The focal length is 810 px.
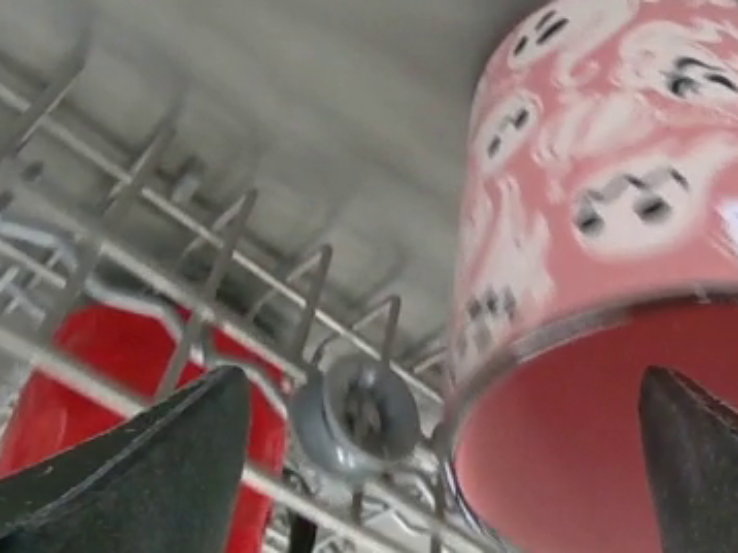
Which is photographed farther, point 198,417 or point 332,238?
point 332,238

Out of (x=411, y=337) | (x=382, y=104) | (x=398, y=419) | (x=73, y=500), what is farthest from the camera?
(x=411, y=337)

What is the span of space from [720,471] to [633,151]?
0.186 feet

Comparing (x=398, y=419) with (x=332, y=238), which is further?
(x=332, y=238)

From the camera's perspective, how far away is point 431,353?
29.1 cm

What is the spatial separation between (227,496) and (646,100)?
0.330ft

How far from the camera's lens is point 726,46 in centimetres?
15.9

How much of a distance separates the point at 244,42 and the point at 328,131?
34 mm

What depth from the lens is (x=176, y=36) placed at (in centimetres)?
22.3

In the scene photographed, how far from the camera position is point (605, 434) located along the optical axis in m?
0.163

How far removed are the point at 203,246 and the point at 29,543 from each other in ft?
0.646

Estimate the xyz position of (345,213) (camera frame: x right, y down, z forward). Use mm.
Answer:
(-7, -20, 255)

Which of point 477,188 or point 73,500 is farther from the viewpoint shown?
point 477,188

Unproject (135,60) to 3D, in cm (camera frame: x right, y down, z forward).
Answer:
(-6.4, -5.9, 23.0)

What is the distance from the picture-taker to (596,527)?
0.163m

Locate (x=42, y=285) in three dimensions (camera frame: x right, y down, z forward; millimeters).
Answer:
(-111, 3, 291)

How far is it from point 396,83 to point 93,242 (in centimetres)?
8.8

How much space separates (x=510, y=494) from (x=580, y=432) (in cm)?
2.0

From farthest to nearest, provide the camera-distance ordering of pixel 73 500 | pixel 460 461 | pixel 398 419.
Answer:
pixel 398 419 > pixel 460 461 > pixel 73 500

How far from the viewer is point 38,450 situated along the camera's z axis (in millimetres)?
241

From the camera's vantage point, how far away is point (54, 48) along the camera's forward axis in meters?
0.231

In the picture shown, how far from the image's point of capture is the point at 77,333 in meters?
0.272

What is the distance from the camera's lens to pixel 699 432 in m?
0.109
